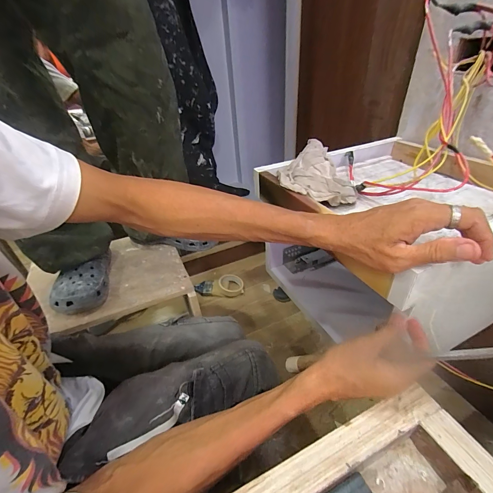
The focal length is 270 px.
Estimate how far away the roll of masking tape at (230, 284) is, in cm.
104.2
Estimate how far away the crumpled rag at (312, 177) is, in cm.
45.6
